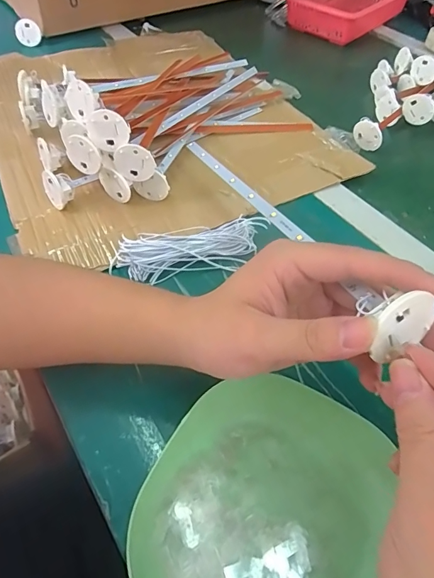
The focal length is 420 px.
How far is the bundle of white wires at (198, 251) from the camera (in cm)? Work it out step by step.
Endpoints: (108, 269), (255, 243)
Real span ≈ 13.4 cm
Span in the image = √((255 − 108)² + (269 − 243)²) = 149 px
Distance = focal length × real span / span in the image = 420 × 13.4 / 149 = 37.8 cm
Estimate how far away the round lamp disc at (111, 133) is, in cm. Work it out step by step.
Endpoints: (86, 130), (130, 130)
Real span ≈ 4.0 cm
Span in the image = 130 − 86 = 44 px
Distance = focal length × real span / span in the image = 420 × 4.0 / 44 = 38.2 cm
